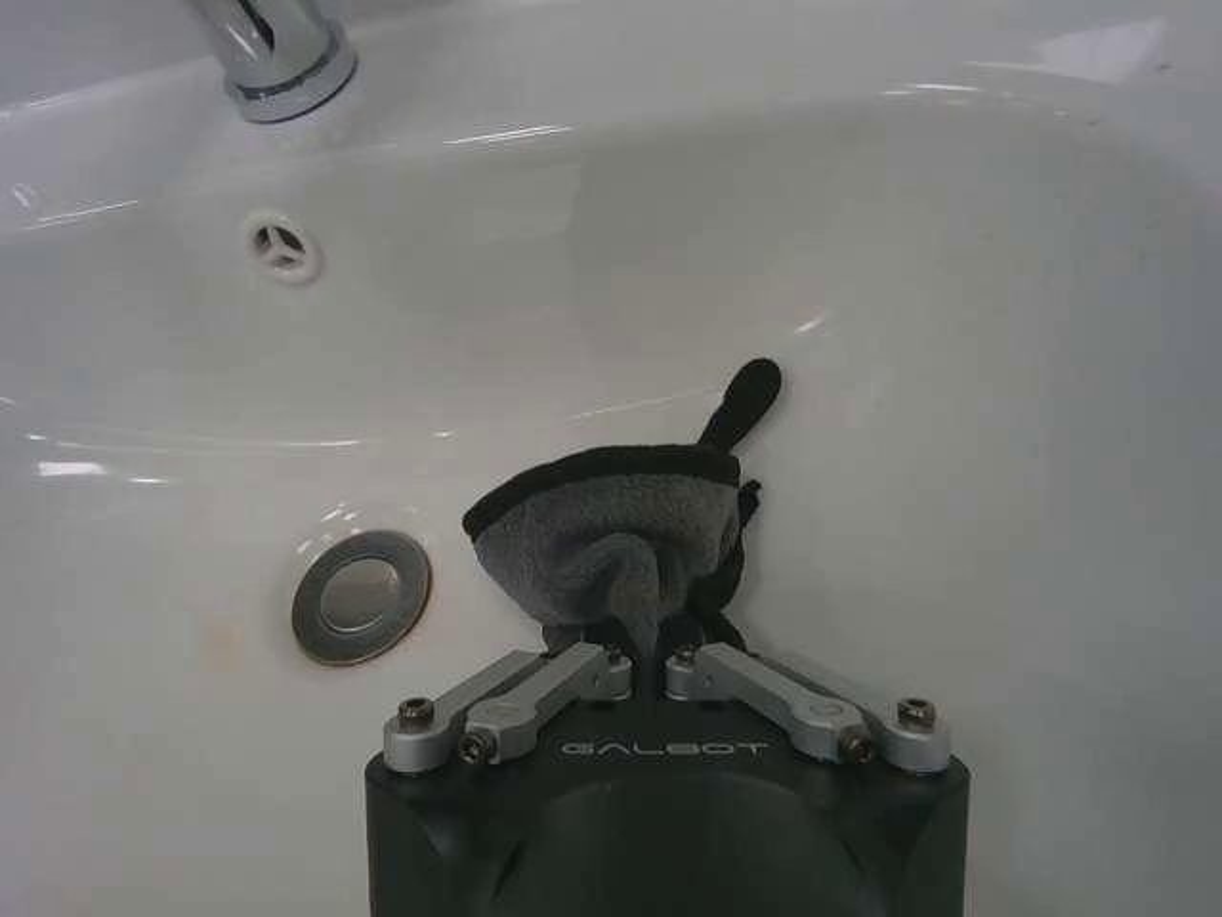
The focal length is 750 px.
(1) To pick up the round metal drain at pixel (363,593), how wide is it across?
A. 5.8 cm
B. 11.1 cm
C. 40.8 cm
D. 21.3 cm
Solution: A
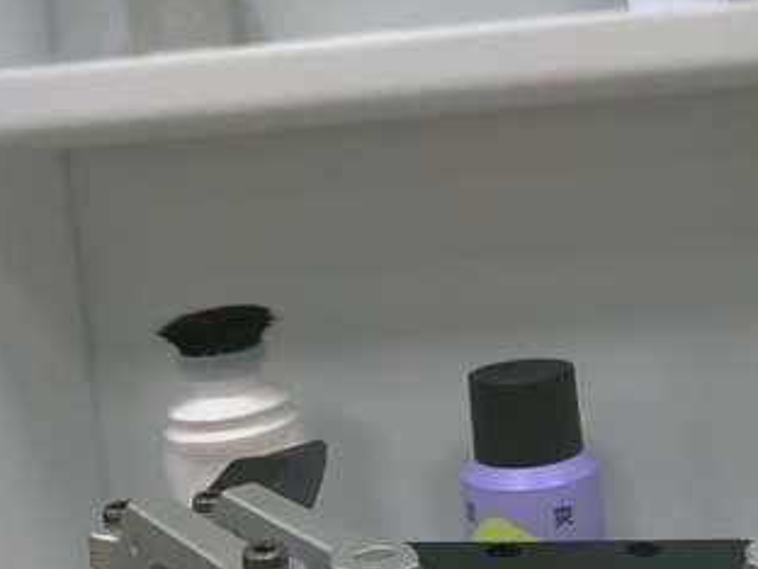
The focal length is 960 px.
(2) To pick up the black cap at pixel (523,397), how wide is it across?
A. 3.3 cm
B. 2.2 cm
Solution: A
